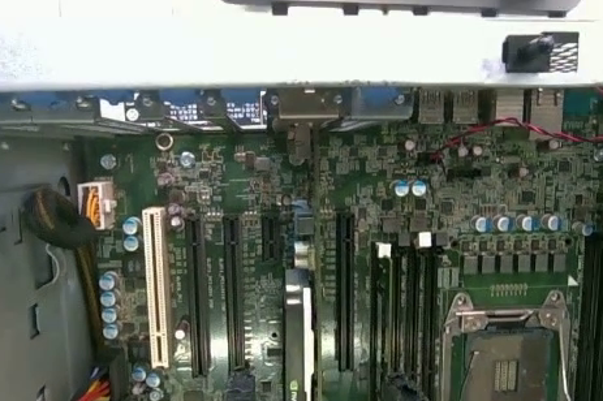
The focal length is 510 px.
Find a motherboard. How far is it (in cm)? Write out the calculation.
Location: (339, 274)
Edge pixels: (102, 309), (581, 309)
Span in the image = 581 - 102 = 479 px
True span ≈ 27.4 cm
Depth = focal length × true span / span in the image = 510 × 27.4 / 479 = 29.2 cm
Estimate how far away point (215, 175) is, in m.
0.277
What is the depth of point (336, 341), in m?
0.291
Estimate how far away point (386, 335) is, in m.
0.291
